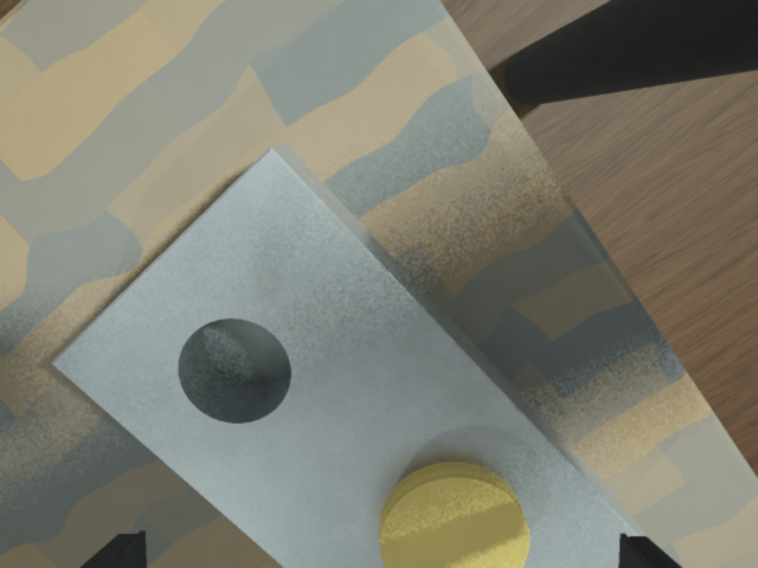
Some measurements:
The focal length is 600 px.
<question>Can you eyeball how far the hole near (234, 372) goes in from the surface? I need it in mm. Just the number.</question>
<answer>21</answer>
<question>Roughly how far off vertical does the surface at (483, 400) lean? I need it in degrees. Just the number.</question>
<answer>90</answer>
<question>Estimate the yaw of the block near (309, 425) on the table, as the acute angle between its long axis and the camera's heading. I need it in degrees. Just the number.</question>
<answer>40</answer>
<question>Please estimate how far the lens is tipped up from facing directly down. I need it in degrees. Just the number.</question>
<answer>14</answer>
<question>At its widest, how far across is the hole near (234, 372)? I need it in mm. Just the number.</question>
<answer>24</answer>
